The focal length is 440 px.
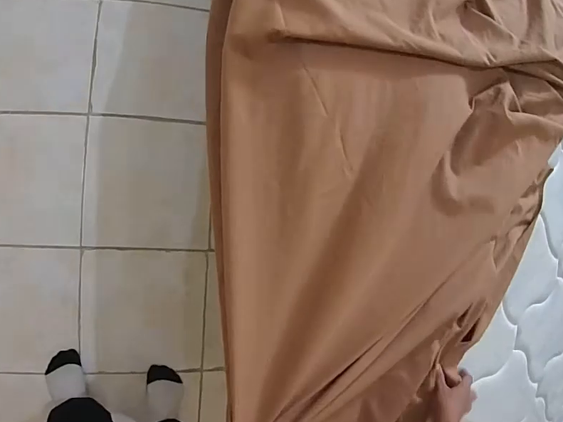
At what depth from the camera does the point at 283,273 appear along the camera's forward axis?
522 mm

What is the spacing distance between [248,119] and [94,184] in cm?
53.0

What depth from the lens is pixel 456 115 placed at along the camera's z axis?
626 mm

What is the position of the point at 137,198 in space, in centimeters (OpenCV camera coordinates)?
(-31.8, -3.1, 93.9)

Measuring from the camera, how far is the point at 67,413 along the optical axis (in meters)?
0.760

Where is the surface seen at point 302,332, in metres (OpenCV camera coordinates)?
(0.028, 0.145, 0.520)

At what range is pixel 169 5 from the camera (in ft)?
3.098

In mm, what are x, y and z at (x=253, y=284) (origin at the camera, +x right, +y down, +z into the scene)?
(-33, 86, 508)

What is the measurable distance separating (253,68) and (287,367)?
0.363 m

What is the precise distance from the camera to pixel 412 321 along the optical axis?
0.570 metres

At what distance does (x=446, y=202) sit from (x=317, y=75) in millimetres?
257

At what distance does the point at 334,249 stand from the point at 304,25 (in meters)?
0.284

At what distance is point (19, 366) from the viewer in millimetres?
811

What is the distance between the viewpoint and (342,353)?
530 mm

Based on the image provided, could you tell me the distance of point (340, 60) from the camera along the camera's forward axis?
1.803ft

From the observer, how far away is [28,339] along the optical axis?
825 millimetres
